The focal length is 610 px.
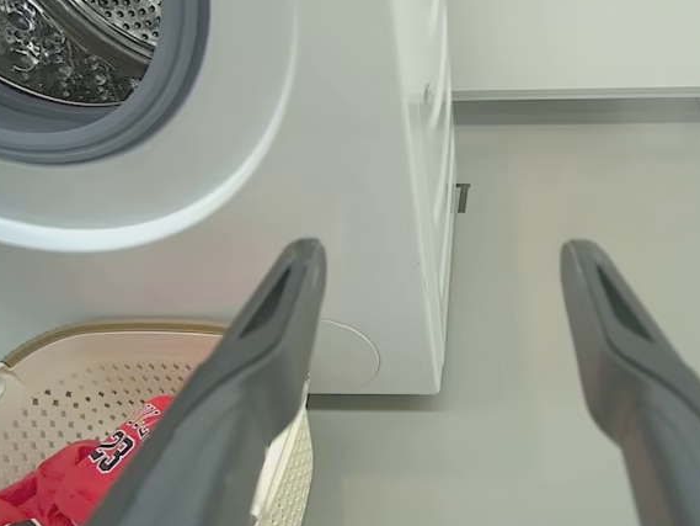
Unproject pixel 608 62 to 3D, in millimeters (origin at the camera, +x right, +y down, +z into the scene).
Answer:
(425, -329, 938)

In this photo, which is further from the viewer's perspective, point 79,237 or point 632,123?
point 632,123

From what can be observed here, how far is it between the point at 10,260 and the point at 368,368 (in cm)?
32.5

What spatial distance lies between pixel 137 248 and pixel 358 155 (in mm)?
209

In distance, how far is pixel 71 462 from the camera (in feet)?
1.751

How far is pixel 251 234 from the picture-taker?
49.2 cm

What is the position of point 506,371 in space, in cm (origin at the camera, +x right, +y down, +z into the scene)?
(16.5, 11.4, 64.2)

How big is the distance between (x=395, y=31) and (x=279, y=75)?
0.295 ft

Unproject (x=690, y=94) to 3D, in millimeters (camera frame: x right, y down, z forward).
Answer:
(573, -282, 947)

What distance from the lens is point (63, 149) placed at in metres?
0.489

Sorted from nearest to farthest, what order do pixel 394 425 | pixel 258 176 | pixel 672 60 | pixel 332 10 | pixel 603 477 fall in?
pixel 332 10
pixel 258 176
pixel 603 477
pixel 394 425
pixel 672 60

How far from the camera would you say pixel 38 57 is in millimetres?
698

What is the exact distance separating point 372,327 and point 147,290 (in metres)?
0.197

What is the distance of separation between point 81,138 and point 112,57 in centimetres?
35.2

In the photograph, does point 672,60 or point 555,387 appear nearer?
point 555,387

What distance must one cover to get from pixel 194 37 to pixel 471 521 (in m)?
0.438

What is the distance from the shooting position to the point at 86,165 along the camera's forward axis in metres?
0.499

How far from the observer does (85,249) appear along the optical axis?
0.532 metres

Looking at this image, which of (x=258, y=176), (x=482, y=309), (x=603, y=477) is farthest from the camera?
(x=482, y=309)

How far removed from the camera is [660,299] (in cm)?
68.2

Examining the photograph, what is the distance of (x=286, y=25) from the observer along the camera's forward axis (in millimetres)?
388

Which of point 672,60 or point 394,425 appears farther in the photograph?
point 672,60

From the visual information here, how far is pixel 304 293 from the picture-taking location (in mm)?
95
